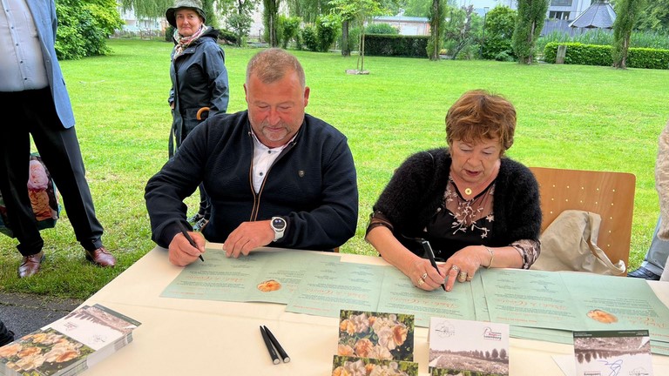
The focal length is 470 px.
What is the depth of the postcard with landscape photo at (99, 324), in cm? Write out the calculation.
Edge pixels: (48, 327), (139, 323)
True size ≈ 20.5 cm
Apparent size = √((139 − 48)² + (327 − 323)²) = 91 px
Distance = focal length × true size ÷ apparent size = 470 × 20.5 ÷ 91 = 105.9 cm
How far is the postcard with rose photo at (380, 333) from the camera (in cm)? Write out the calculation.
Edge pixels: (338, 332), (414, 338)
True size ≈ 16.4 cm
Apparent size = √((414 − 338)² + (338 − 332)²) = 76 px
Distance = focal length × true size ÷ apparent size = 470 × 16.4 ÷ 76 = 101.4 cm
